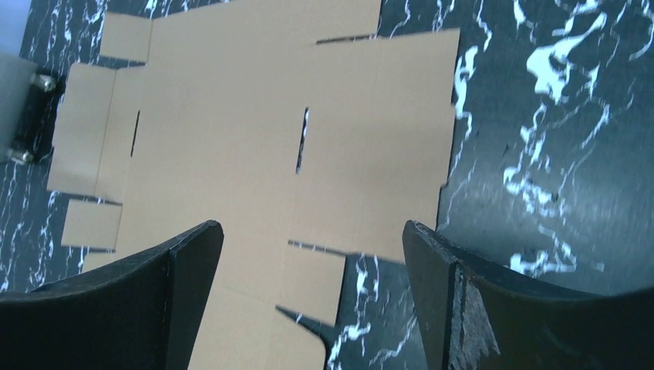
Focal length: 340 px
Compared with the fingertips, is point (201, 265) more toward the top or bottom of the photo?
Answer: bottom
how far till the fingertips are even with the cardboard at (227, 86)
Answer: 22.9 centimetres
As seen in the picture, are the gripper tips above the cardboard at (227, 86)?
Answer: no
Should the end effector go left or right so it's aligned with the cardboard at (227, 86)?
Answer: left
